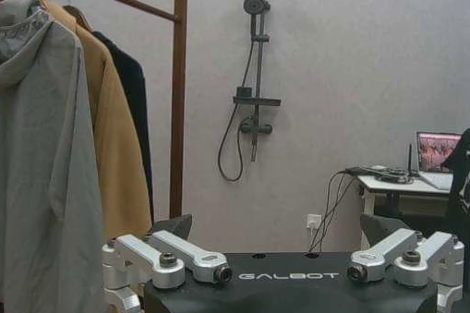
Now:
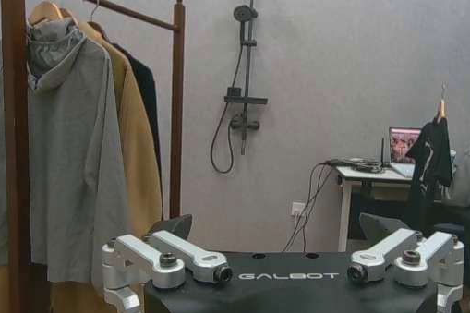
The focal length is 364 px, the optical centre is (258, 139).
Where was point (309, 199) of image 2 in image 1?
[327, 212]
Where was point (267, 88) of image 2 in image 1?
[280, 88]
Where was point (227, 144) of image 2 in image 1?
[236, 149]
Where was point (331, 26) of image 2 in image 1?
[352, 19]
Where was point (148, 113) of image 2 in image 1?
[134, 116]
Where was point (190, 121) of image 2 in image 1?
[196, 124]
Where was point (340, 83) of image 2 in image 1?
[361, 82]
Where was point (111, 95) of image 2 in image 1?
[83, 94]
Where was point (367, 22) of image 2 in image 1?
[391, 15]
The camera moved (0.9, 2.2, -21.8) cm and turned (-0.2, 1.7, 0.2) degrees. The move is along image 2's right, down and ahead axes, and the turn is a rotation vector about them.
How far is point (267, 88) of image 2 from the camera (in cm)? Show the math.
Same point in image 1: (280, 88)
Lens distortion: small
With the camera's turn undone = (280, 88) rotated by (0.2, -1.7, -0.2) degrees = (269, 87)
Shift in x = 269 - 267 = 2 px, too small to triangulate
Depth ≈ 241.5 cm
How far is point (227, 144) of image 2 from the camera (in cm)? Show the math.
Same point in image 1: (236, 149)
Lens distortion: small
With the camera's turn undone = (236, 149) rotated by (0.2, -1.7, -0.2) degrees = (225, 148)
Shift in y = 148 - 144 = 4 px, too small to triangulate
Depth ≈ 245.4 cm
